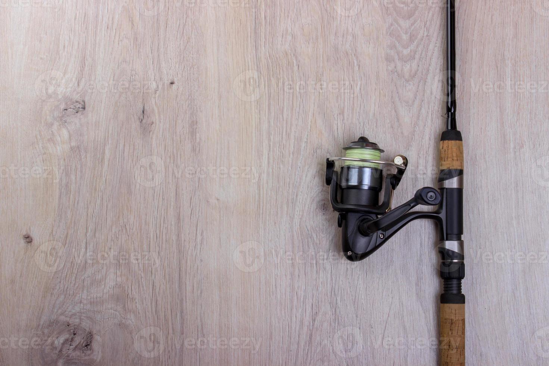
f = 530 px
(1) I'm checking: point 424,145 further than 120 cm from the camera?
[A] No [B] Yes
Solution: A
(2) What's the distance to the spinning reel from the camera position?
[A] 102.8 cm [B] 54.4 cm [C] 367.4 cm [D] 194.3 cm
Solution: B
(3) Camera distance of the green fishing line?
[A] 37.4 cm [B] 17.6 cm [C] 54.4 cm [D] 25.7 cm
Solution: C
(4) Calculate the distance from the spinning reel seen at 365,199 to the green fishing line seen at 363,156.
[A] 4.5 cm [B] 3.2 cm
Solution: A
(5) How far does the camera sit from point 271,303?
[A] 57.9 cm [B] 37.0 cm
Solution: A
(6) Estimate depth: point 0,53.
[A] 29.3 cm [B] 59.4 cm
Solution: B
